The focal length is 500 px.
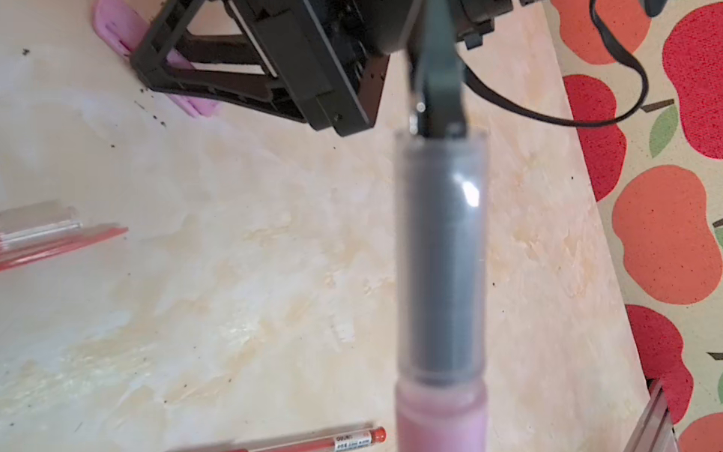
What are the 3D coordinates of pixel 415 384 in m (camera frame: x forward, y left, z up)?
(0.057, -0.006, -0.017)

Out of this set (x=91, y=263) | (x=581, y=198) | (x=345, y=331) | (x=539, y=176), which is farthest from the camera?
(x=581, y=198)

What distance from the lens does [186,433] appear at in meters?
0.210

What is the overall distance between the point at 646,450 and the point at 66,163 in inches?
25.77

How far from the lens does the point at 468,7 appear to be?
0.171 meters

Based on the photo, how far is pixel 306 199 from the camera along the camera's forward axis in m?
0.287

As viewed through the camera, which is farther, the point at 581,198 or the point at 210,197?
the point at 581,198

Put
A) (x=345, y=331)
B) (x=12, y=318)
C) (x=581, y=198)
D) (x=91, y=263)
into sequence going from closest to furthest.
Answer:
(x=12, y=318) → (x=91, y=263) → (x=345, y=331) → (x=581, y=198)

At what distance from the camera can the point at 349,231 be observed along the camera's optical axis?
30.5cm

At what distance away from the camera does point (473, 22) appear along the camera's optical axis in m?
0.179

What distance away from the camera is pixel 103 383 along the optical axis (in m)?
0.195

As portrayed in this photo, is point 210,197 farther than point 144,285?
Yes

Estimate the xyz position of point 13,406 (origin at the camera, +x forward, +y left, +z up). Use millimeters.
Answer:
(176, 109, -55)

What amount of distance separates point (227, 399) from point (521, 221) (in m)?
0.340

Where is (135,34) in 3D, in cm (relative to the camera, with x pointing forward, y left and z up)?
(24.1, 9.5, 7.6)

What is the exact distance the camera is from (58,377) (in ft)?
0.613

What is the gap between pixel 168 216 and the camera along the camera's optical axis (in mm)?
230

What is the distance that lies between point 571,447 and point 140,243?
405mm

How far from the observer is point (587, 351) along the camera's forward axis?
51.8cm

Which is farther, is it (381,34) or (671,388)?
(671,388)

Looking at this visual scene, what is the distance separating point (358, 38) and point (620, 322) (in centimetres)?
58.4

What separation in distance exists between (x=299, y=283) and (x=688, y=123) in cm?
62.2

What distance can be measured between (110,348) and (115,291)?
20 millimetres
